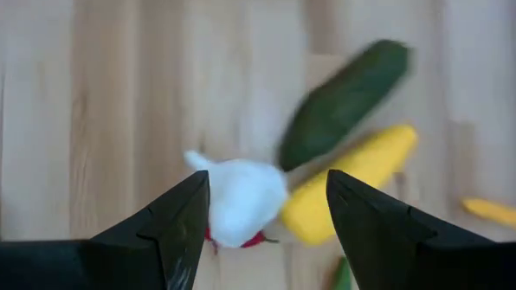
For the fingers to line up with the garlic at 243,198, the hand should shift 1.0 cm left.
The gripper's remaining advance to be level with the garlic at 243,198 is 4.4 cm.
From the hand camera's perspective, the garlic at 243,198 is offset from the gripper centerline by 3.5 cm down.
